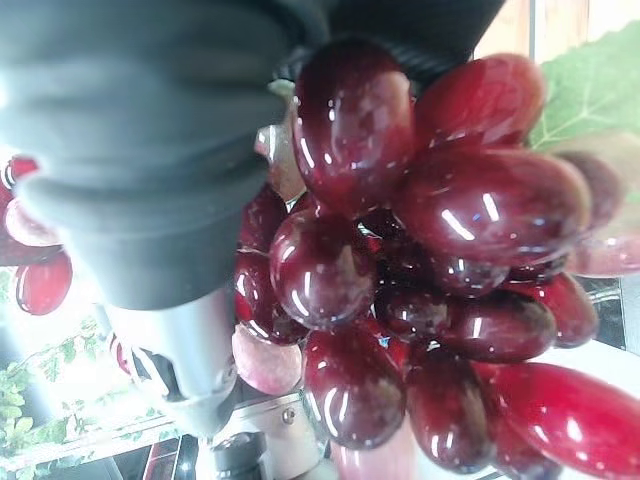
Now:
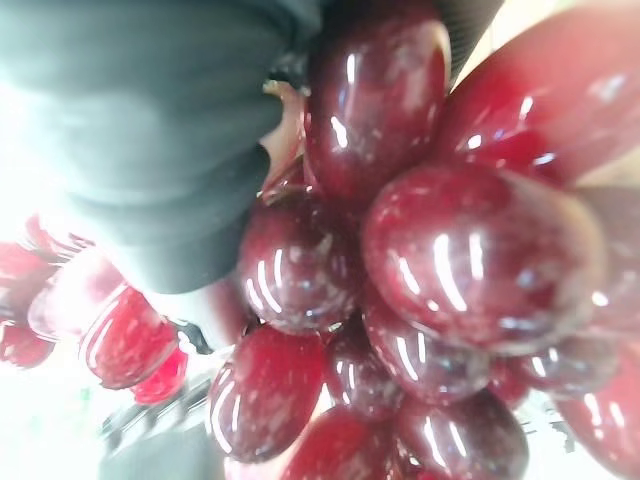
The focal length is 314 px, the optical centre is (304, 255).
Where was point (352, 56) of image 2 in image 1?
moved
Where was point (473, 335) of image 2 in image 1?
moved
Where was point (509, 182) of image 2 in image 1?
moved
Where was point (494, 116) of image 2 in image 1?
moved
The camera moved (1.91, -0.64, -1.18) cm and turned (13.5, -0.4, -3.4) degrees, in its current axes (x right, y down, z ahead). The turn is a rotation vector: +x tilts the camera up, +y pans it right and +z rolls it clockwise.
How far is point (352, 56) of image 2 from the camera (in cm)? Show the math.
Same point in image 1: it moved, so can't triangulate
Depth ~ 5.5 cm
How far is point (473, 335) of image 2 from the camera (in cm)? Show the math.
Same point in image 1: it moved, so can't triangulate
Depth ~ 5.1 cm
